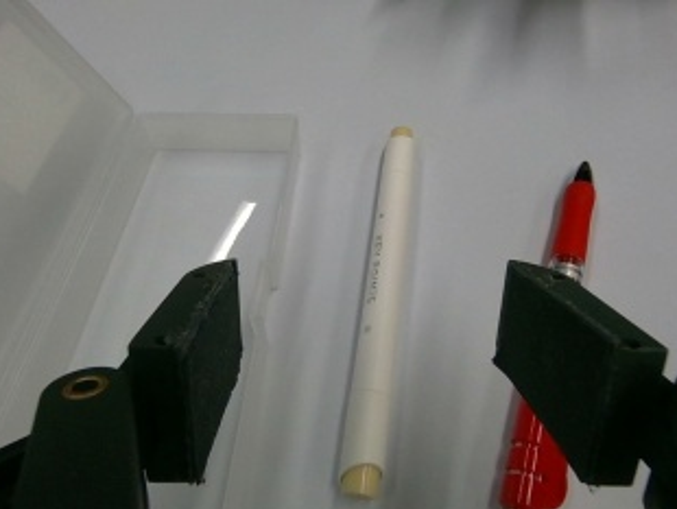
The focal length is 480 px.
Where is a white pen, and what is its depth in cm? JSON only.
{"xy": [376, 317], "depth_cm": 15.9}
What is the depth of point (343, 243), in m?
0.187
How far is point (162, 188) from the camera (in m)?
0.208
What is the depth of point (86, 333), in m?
0.170
